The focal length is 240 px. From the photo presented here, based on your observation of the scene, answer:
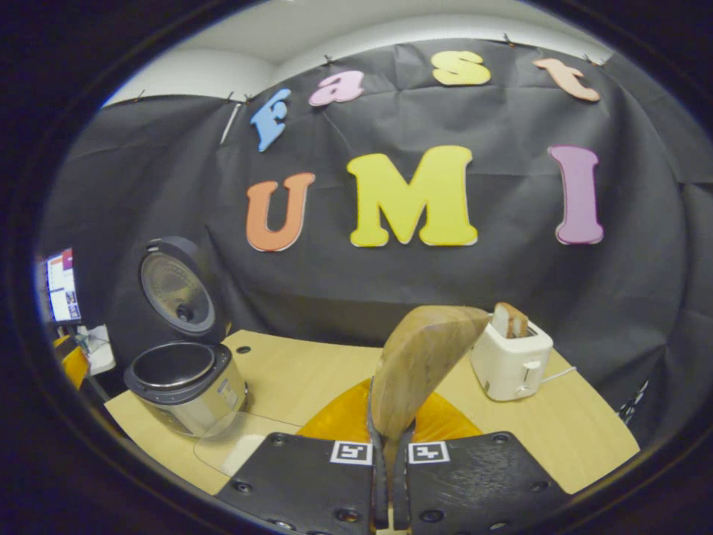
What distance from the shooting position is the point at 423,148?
59.6cm

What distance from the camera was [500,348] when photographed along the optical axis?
369mm

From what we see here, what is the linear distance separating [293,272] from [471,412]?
69.7 centimetres

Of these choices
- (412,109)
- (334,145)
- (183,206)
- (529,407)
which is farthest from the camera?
(183,206)

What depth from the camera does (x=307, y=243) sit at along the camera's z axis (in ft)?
2.592

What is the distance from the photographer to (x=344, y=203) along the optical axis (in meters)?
0.729

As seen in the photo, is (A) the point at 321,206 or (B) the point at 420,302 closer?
(B) the point at 420,302

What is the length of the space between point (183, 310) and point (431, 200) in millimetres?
647

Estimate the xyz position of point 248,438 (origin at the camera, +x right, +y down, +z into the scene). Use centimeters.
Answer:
(-22.0, 35.1, 31.2)

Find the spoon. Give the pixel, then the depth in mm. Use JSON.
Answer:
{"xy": [417, 371], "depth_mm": 79}

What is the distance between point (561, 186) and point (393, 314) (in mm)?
614

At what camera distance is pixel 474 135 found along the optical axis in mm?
525

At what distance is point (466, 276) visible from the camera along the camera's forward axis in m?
0.573

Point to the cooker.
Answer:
(184, 378)

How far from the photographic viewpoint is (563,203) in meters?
0.423

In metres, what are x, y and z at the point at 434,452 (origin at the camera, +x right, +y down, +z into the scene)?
(0.025, 0.071, 0.057)

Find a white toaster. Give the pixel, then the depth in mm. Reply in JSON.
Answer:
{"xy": [510, 360], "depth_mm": 337}

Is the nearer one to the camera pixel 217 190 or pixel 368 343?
pixel 368 343

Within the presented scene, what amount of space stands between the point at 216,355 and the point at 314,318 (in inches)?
17.75

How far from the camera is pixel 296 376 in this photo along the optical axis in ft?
1.849
